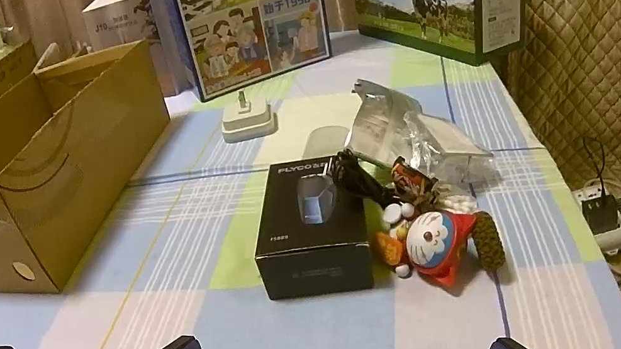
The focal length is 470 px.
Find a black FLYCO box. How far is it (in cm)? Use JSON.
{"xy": [312, 230], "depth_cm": 33.2}
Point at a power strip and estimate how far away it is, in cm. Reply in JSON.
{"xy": [616, 239], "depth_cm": 70.6}
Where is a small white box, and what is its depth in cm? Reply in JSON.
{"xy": [119, 17], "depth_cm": 61.8}
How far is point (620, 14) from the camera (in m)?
0.697
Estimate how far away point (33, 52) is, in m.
1.321
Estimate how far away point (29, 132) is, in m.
0.575
